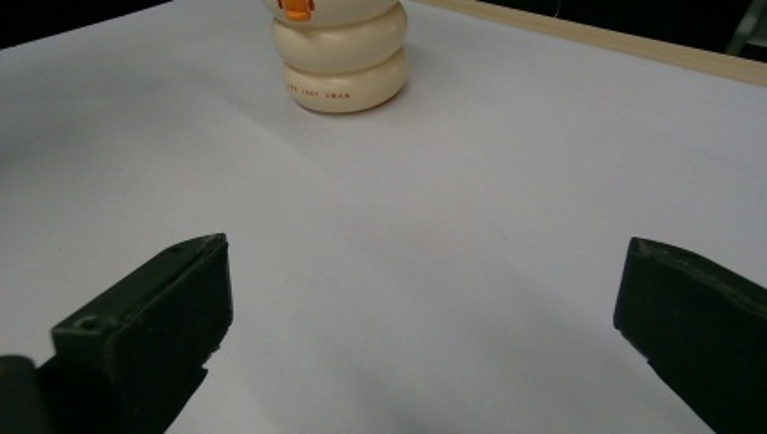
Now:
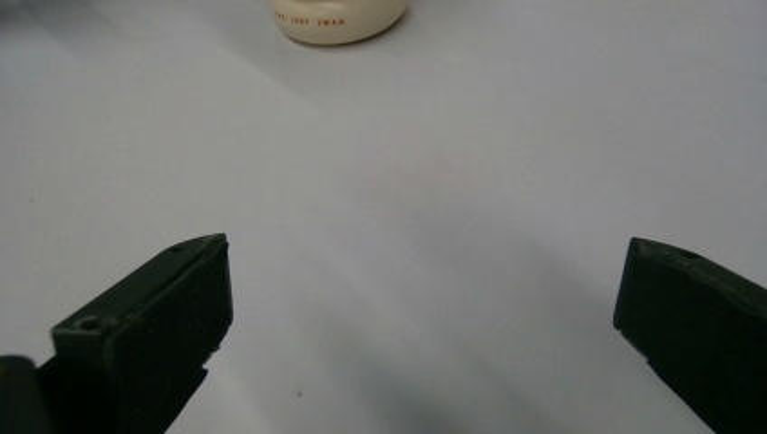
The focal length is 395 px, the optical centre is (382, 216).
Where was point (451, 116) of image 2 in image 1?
[444, 182]
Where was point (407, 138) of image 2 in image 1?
[405, 201]
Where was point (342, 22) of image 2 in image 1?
[348, 95]
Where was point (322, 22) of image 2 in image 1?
[330, 95]
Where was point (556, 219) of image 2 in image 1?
[537, 280]
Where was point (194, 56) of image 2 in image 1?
[212, 119]
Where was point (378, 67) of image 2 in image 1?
[380, 135]
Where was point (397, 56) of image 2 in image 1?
[396, 125]
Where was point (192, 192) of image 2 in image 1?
hidden
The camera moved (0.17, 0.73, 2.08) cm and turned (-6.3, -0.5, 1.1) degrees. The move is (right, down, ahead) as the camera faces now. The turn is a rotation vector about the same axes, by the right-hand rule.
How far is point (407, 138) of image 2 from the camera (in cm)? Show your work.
Same point in image 1: (405, 201)
Lens distortion: small
Corrected for the turn = (405, 201) rotated by (6.3, 0.5, -1.1) degrees = (408, 157)
Disparity in y = 157 - 138 = 19 px
Pixels from centre = 157 - 216 = -59 px
Depth = (focal length × move down - pixels from centre × move ahead) / disparity = (395 × 0.73 - (-59) × 2.08) / 19 = (288.35 - (-122.72)) / 19 = 411.07 / 19 = 21.6 cm
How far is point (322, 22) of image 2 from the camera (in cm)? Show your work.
Same point in image 1: (330, 95)
Lens distortion: small
Corrected for the turn = (330, 95) rotated by (6.3, 0.5, -1.1) degrees = (329, 47)
Disparity in y = 47 - 22 = 25 px
Pixels from centre = 47 - 216 = -169 px
Depth = (focal length × move down - pixels from centre × move ahead) / disparity = (395 × 0.73 - (-169) × 2.08) / 25 = (288.35 - (-351.52)) / 25 = 639.87 / 25 = 25.6 cm
